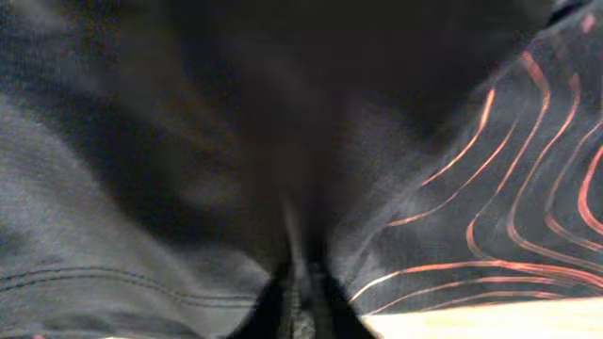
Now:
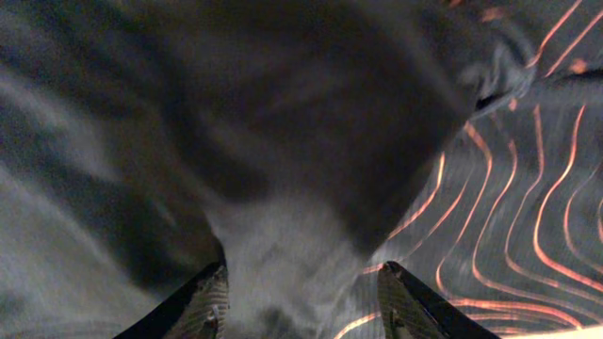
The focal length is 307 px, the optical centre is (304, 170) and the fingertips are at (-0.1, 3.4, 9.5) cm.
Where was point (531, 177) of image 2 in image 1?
[591, 122]
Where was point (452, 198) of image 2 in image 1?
[497, 141]
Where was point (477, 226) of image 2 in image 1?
[520, 176]
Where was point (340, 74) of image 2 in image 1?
out of view
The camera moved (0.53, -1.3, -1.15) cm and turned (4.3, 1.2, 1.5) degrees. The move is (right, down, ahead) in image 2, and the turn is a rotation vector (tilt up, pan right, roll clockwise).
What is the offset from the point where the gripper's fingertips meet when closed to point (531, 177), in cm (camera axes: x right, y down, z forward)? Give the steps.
Same point in image 1: (591, 122)
Lens distortion: small
Without the rotation = (591, 122) rotated by (-4.3, -1.2, -1.5) degrees = (576, 139)
Disparity in x = 576 - 531 = 45 px
Pixels from centre = 576 - 304 = 272 px
Depth = (focal length * move right - pixels from centre * move ahead) / disparity = (307 * 0.53 - 272 * (-1.15)) / 45 = (162.71 - (-312.8)) / 45 = 475.51 / 45 = 10.6 cm
Right of the camera = (x - centre x) * depth / focal length = (531 - 304) * 10.6 / 307 = 7.8 cm
Down from the camera = (y - centre y) * depth / focal length = (177 - 170) * 10.6 / 307 = 0.2 cm
Offset = (right, down, depth) - fingertips = (7.8, 0.2, 10.6) - (-0.1, 3.4, 9.5) = (7.9, -3.2, 1.1) cm
Is that point where the fingertips would close? no
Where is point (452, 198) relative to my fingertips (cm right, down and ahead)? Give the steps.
Same point in image 1: (497, 141)
Lens distortion: small
Without the rotation = (497, 141) rotated by (-4.3, -1.2, -1.5) degrees = (487, 159)
Disparity in y = 159 - 198 = -39 px
Pixels from centre = 159 - 170 = -11 px
Depth = (focal length * move down - pixels from centre * move ahead) / disparity = (307 * (-1.3) - (-11) * (-1.15)) / (-39) = (-399.1 - 12.65) / (-39) = -411.75 / (-39) = 10.6 cm
Right of the camera = (x - centre x) * depth / focal length = (452 - 304) * 10.6 / 307 = 5.1 cm
Down from the camera = (y - centre y) * depth / focal length = (198 - 170) * 10.6 / 307 = 1.0 cm
Offset = (right, down, depth) - fingertips = (5.1, 1.0, 10.6) - (-0.1, 3.4, 9.5) = (5.2, -2.4, 1.1) cm
Is that point where the fingertips would close? no
